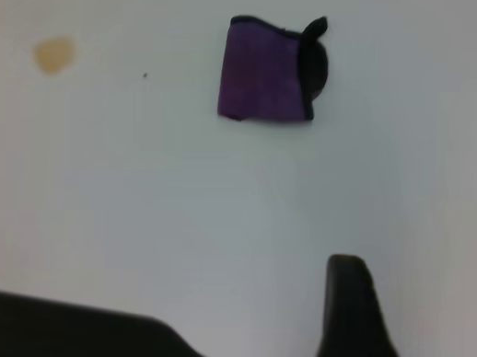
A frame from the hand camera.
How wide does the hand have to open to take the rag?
I'd put it at 114 millimetres.
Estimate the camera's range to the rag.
It's 562 millimetres away.
